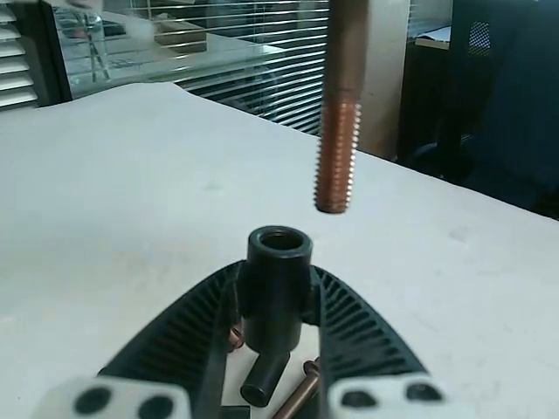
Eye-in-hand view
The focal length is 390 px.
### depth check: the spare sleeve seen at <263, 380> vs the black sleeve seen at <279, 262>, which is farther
the spare sleeve

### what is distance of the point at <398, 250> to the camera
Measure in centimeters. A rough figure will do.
around 37 centimeters

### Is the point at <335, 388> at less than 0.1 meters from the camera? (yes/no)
yes

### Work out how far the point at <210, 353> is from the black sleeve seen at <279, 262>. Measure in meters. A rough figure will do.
around 0.04 meters

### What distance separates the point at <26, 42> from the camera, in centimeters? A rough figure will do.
around 70 centimeters

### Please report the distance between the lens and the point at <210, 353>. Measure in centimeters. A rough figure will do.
around 9 centimeters

